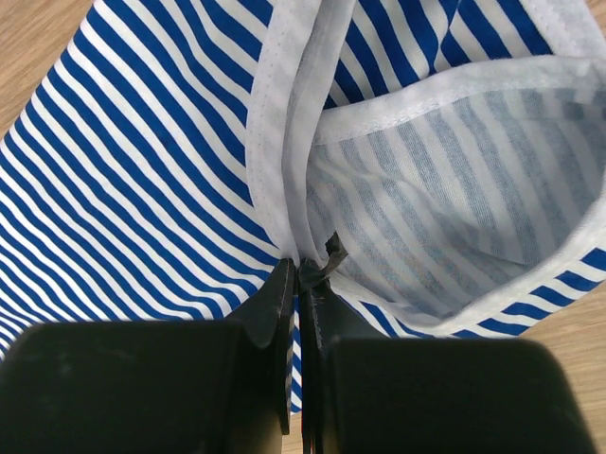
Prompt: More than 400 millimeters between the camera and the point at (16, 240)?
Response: no

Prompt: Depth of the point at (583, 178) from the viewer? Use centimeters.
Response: 12.0 centimeters

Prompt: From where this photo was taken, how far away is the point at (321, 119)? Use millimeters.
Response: 130 millimeters

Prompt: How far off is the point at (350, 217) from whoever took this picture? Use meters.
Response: 0.144 meters

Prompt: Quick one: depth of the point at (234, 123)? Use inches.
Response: 5.5 inches

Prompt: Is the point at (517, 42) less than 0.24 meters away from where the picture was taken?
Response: yes

